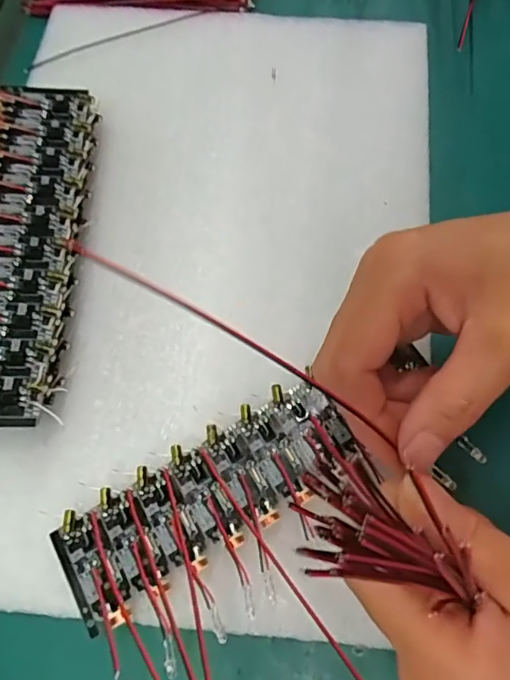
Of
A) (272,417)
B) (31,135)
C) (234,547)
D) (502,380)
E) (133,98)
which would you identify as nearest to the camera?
(502,380)

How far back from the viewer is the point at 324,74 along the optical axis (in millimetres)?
292

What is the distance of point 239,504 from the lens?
20.9 centimetres

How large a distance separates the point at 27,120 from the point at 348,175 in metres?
0.156

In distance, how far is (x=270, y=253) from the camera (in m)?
0.254

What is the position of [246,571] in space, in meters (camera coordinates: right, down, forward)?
(-0.003, 0.084, 0.196)

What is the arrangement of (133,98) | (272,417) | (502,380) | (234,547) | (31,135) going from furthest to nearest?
(133,98) → (31,135) → (272,417) → (234,547) → (502,380)

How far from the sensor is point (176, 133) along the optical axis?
28.7cm

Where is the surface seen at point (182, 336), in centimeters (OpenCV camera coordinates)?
(-3.2, -0.2, 24.0)

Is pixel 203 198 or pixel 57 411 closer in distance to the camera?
pixel 57 411

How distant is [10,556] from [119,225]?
0.497 ft

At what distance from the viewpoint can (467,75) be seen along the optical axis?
0.300 meters

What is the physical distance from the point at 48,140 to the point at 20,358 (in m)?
0.107

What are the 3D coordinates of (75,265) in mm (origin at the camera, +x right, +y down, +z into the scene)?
(-83, -35, 253)

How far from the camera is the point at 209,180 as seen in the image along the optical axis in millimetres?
273

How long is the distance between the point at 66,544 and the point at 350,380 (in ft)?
0.429

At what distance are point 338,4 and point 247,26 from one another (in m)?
0.070

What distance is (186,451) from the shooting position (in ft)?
0.722

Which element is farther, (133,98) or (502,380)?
(133,98)

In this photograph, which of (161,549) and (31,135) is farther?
(31,135)

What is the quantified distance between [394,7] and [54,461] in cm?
32.6

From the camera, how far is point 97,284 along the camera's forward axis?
0.251 meters

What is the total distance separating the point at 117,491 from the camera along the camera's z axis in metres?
0.216
